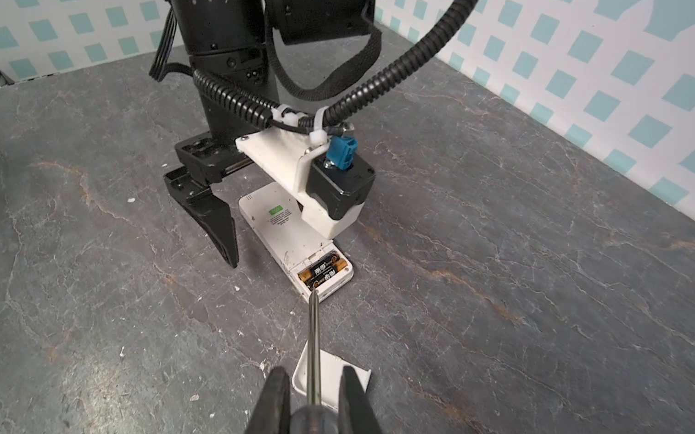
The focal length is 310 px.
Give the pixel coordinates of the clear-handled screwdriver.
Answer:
(312, 431)

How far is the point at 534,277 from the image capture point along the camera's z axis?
0.331m

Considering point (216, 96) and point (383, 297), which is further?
point (383, 297)

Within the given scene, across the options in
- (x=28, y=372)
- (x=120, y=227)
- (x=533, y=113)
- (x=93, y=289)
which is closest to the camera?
(x=28, y=372)

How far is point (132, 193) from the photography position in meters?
0.338

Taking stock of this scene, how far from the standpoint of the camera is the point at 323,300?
0.949 feet

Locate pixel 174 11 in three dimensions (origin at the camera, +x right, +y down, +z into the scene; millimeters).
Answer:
(-107, -119, 178)

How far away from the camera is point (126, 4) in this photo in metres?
0.530

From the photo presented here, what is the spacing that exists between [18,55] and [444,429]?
809mm

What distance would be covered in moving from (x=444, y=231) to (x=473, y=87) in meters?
0.302

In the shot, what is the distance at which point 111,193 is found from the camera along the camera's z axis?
334 millimetres

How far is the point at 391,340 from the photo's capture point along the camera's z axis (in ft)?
0.904

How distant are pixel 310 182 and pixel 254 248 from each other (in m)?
0.151

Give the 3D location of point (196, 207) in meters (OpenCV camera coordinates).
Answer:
(-0.110, -0.007, 0.213)

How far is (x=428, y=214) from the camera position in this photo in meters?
0.365

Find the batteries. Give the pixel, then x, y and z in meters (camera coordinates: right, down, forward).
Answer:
(322,272), at (-0.026, 0.048, 0.289)

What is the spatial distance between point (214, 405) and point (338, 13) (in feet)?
0.891

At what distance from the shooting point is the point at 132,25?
1.818 feet

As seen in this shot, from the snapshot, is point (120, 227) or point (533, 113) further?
point (533, 113)
